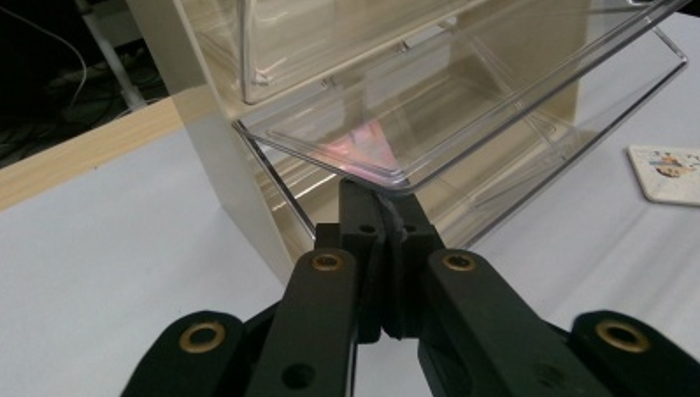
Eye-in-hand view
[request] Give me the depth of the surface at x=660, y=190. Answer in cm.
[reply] 26.4 centimetres
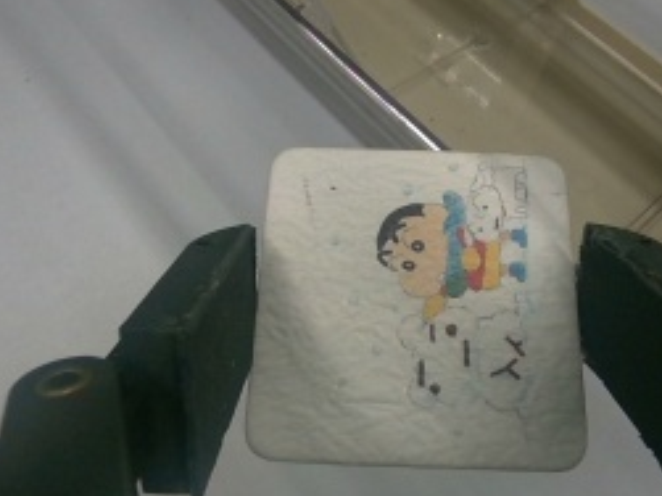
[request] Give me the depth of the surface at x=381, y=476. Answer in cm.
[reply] 18.1 centimetres
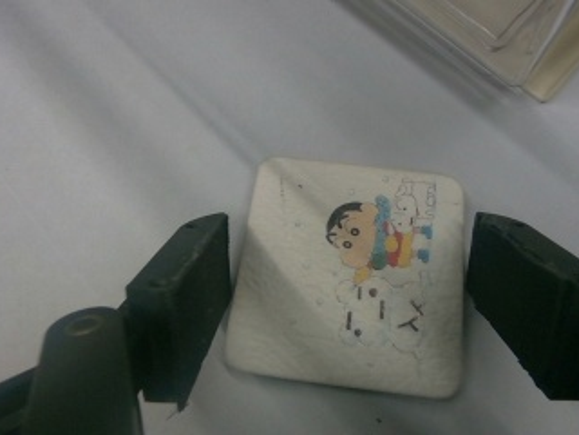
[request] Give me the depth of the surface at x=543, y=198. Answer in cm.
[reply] 10.8 centimetres
